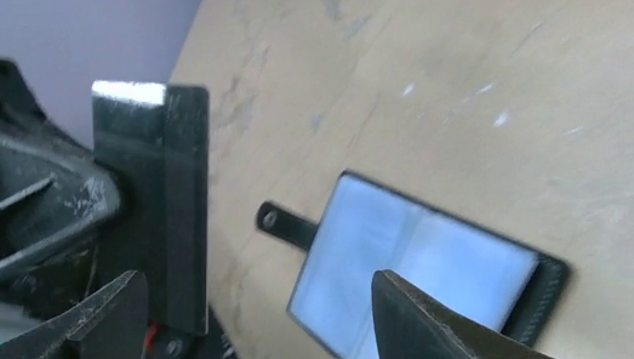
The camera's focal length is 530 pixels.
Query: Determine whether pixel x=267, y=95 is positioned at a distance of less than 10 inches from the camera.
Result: no
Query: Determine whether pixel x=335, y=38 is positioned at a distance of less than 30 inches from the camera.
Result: yes
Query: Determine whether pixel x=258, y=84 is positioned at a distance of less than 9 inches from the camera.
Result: no
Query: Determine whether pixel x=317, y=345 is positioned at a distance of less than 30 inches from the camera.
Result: yes
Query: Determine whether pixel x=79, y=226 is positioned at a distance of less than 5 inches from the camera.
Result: no
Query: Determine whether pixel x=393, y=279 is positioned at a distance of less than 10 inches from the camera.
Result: yes
